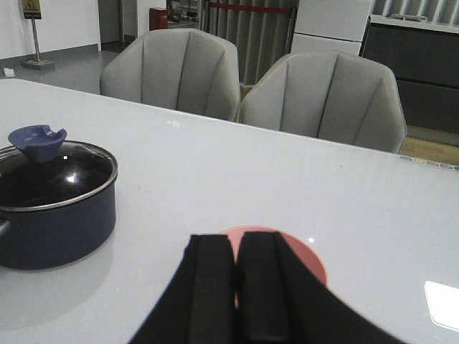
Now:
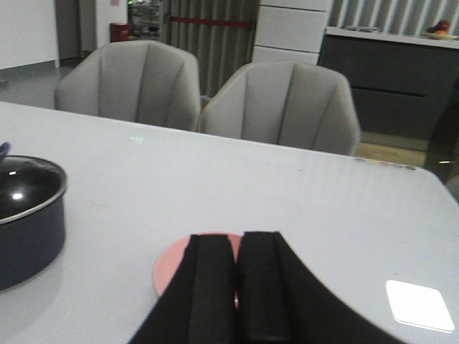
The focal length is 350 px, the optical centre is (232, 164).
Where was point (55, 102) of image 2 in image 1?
[100, 87]
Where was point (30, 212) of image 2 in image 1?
[85, 197]
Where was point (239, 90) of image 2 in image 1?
[279, 81]
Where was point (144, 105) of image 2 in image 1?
[184, 93]
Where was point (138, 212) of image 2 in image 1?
[179, 200]
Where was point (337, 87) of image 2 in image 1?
[382, 80]
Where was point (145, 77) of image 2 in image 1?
[186, 65]
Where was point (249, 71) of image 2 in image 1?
[290, 61]
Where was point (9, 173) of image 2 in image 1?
[63, 157]
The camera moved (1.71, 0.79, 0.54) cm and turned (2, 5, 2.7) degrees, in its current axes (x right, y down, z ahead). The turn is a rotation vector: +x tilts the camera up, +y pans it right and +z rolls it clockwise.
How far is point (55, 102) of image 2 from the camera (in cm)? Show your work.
In image 1: (100, 87)
Lens distortion: small
Without the rotation = (100, 87) rotated by (-2, -5, -2.7) degrees = (62, 104)
Parallax in x = 62 − 55 = 7 px, too small to triangulate
Estimated depth ≈ 113.6 cm
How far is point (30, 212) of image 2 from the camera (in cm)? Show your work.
In image 1: (85, 197)
Lens distortion: small
Without the rotation = (85, 197) rotated by (-2, -5, -2.7) degrees = (49, 219)
Parallax in x = 49 − 30 = 19 px
Pixels from centre = 49 − 232 = -183 px
Depth = (focal length × move right − pixels from centre × move ahead) / parallax = (350 × 1.71 − (-183) × 0.54) / 19 = (598.5 − (-98.82)) / 19 = 697.32 / 19 = 36.7 cm
